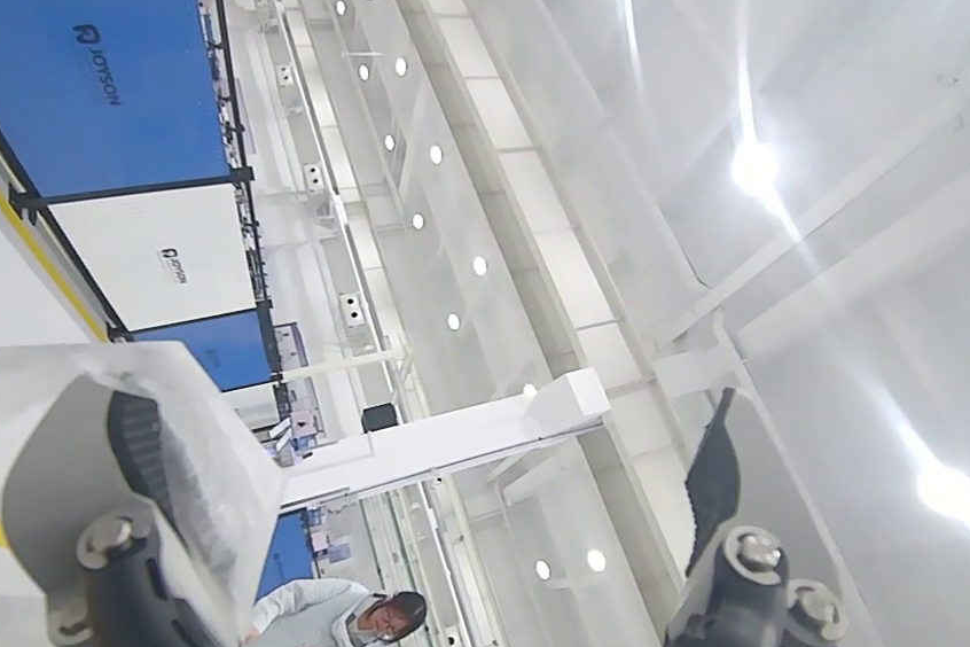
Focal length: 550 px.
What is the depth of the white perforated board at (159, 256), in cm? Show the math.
Physical span ≈ 88.1 cm
Edge pixels: (88, 269), (243, 241)
Apparent span = √((243 − 88)² + (269 − 241)²) = 158 px
Depth = focal length × physical span / apparent span = 550 × 88.1 / 158 = 306.7 cm
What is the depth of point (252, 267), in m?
3.515
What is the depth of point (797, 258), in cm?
447.3
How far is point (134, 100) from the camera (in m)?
2.272
